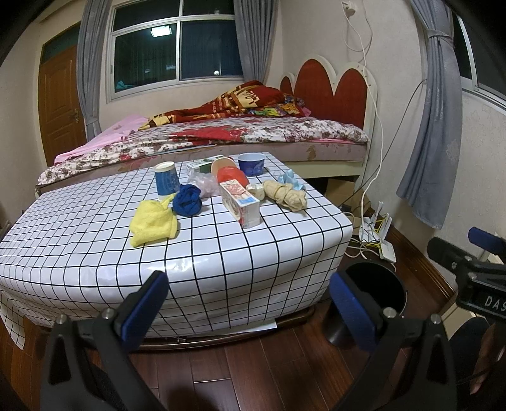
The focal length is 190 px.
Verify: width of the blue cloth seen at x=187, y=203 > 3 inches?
no
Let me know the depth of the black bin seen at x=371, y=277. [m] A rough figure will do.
0.52 metres
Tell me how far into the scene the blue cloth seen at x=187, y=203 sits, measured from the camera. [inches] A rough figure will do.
14 inches
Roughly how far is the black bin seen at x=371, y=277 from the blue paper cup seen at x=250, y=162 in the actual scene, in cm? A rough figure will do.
53 centimetres
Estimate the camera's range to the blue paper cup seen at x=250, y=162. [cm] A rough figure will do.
51 centimetres
